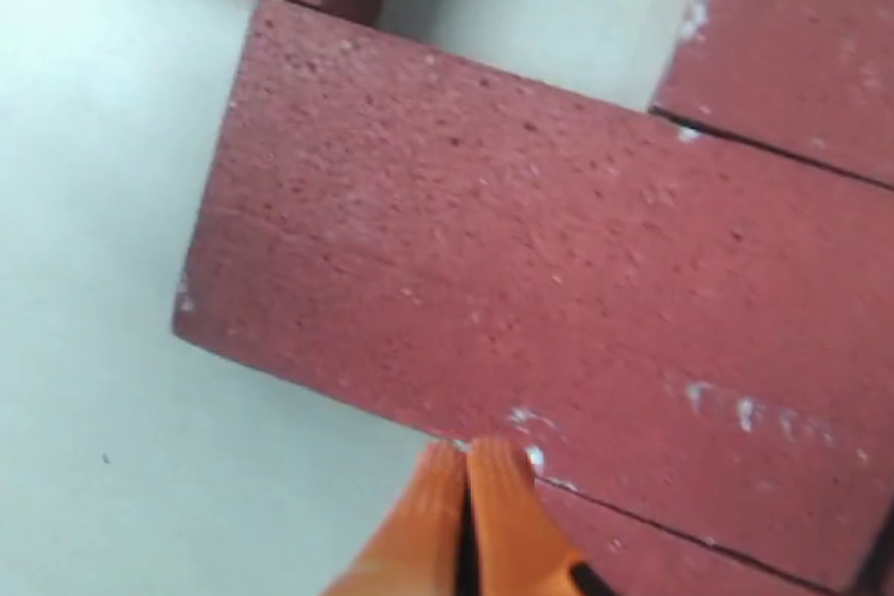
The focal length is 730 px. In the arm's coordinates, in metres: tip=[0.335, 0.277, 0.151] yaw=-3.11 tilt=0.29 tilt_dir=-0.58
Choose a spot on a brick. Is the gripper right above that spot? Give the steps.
Brick: pixel (467, 250)
Where the gripper would land: (552, 338)
Error right in the image ≈ -0.028 m
Error up in the image ≈ 0.026 m
Image right, in the arm's axes = (cos(yaw), sin(yaw)) = (cos(-3.11), sin(-3.11)) = (-1.000, -0.032)
Image up, in the arm's axes = (-sin(yaw), cos(yaw)) = (0.032, -1.000)
Move = error right × image right + error up × image up = -0.028 × (-1.000, -0.032) + 0.026 × (0.032, -1.000) = (0.029, -0.025) m
New position = tip + move = (0.335, 0.277) + (0.029, -0.025) = (0.364, 0.252) m
Distance to move = √(0.029² + (-0.025)²) = 0.038 m
Lined up (within 0.02 m)? 0.038 ≥ 0.02, so no
